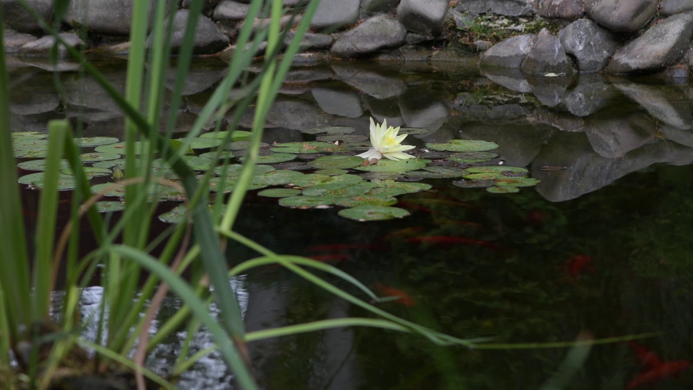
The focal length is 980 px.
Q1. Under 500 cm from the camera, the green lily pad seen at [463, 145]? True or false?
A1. true

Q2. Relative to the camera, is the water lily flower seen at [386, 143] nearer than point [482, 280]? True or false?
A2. false

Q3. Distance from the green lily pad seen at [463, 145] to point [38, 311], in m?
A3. around 1.490 m

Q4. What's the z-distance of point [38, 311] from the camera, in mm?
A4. around 1503 mm

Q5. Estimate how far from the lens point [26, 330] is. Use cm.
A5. around 149.0 cm

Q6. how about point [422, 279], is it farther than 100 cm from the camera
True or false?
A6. true

